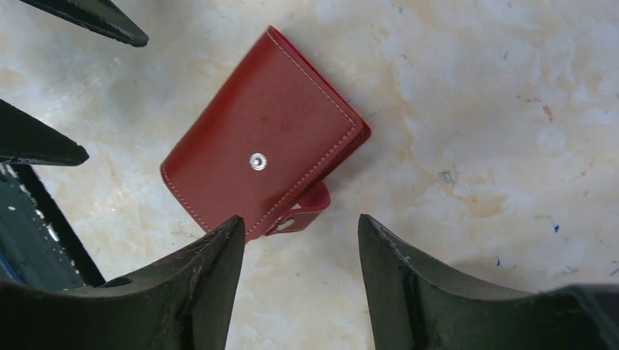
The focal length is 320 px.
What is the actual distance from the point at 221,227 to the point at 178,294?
0.175 feet

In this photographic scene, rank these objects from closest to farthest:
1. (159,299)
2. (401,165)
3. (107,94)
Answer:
(159,299)
(401,165)
(107,94)

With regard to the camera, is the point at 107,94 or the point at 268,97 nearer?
the point at 268,97

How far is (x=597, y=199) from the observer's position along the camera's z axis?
0.522 feet

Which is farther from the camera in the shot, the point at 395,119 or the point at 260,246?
the point at 260,246

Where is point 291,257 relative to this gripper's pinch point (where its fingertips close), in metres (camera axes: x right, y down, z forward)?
(-0.008, 0.033, 0.059)

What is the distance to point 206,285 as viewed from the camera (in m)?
0.090

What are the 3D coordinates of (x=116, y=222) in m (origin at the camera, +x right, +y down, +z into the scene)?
(-0.144, 0.034, 0.234)

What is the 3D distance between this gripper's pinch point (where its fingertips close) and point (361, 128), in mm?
51

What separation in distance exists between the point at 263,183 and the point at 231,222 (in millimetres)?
39

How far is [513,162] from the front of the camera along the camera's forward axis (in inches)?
6.43

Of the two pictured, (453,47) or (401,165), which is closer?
(453,47)

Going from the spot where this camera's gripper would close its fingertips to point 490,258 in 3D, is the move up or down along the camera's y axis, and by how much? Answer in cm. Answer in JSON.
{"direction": "down", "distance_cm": 2.6}

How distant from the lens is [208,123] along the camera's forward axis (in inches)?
6.60

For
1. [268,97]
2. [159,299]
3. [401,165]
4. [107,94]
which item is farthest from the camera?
[107,94]

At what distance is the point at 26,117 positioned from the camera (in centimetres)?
16.7

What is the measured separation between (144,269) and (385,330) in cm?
7.4

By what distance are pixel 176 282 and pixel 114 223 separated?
19.9 cm

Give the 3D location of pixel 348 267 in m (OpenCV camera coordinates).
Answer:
(0.025, 0.058, 0.201)

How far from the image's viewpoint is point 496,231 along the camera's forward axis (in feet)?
0.572

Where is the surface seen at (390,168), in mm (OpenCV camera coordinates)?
(46, -5, 178)

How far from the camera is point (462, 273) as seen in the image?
0.083 metres

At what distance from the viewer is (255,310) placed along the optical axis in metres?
0.226

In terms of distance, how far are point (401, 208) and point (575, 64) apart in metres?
0.107

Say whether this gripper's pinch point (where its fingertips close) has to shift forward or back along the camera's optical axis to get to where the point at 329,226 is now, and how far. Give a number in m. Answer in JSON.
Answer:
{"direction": "forward", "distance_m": 0.047}

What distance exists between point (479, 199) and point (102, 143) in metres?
0.244

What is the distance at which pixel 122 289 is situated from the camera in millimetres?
64
